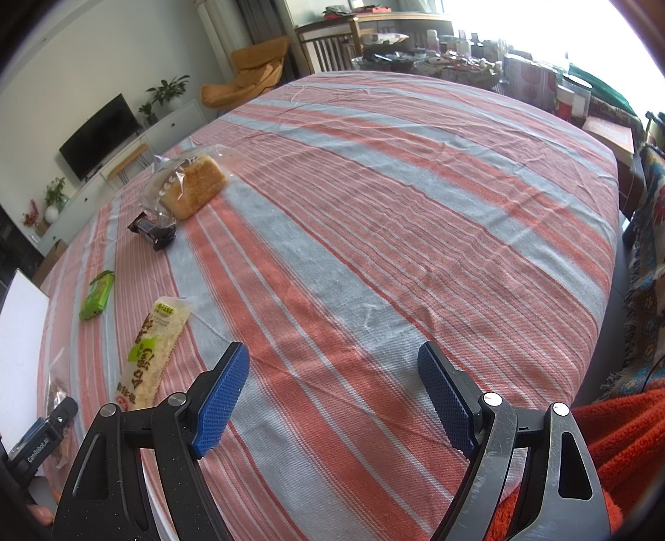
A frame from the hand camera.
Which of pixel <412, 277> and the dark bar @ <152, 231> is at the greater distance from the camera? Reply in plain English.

It would be the dark bar @ <152, 231>.

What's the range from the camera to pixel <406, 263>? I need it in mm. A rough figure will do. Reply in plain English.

About 153 mm.

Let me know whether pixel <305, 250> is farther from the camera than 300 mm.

nope

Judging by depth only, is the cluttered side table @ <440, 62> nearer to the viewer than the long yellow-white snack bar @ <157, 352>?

nope

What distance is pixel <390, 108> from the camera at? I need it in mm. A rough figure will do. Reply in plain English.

Pixel <390, 108> sits about 302 mm away.

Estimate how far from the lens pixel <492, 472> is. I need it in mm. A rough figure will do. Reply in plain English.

About 40 mm from the camera.

